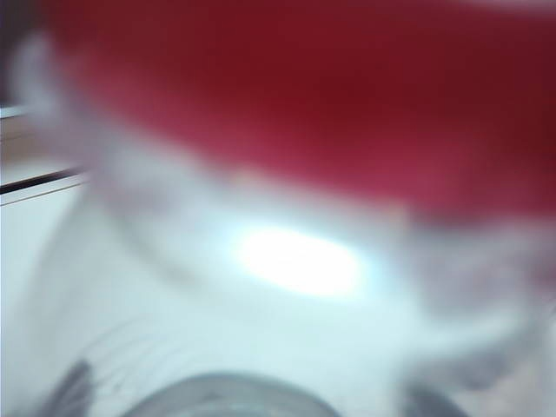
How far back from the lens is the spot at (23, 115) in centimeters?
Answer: 44.5 cm
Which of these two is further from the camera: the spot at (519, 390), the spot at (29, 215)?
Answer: the spot at (29, 215)
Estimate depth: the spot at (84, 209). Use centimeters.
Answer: 33.2 cm
